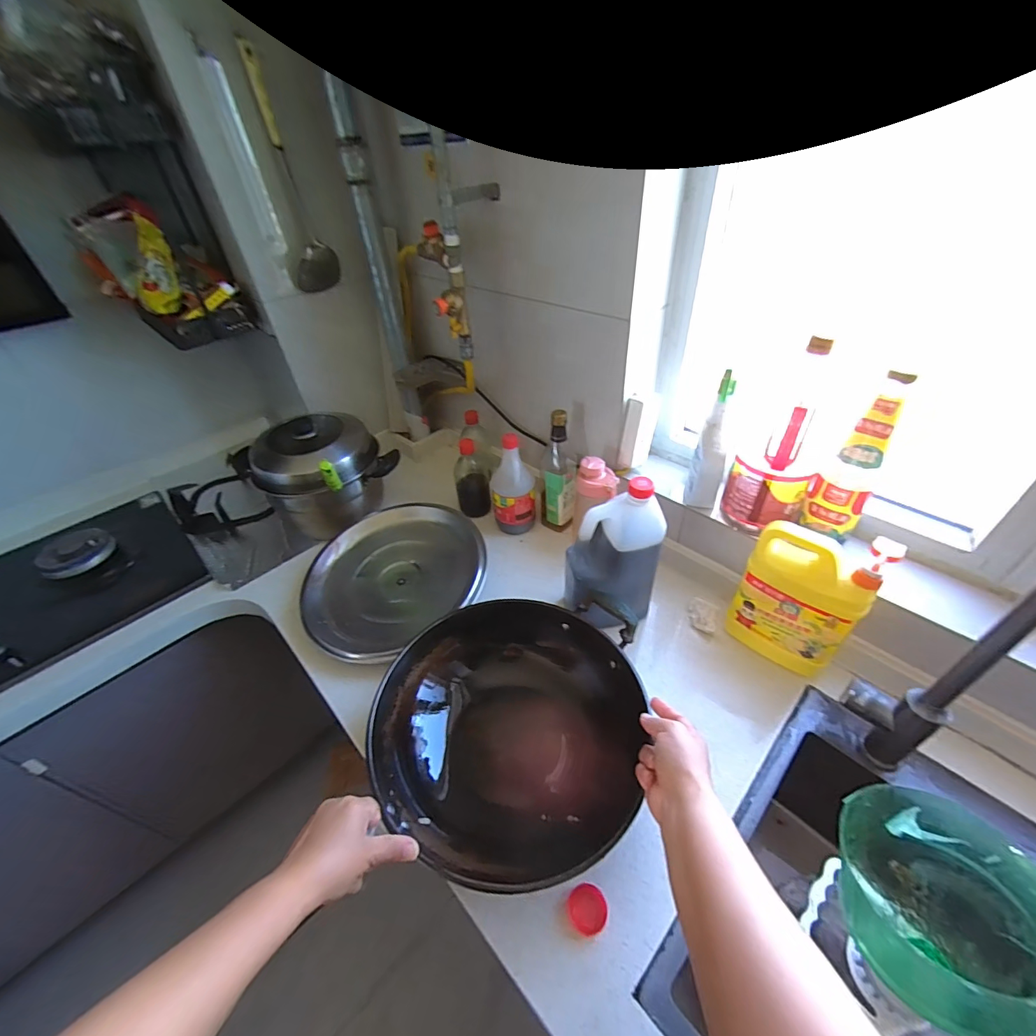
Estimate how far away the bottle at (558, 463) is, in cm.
86.9
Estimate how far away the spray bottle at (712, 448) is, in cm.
69.2
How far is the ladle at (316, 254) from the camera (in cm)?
81.2
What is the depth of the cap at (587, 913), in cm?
46.9
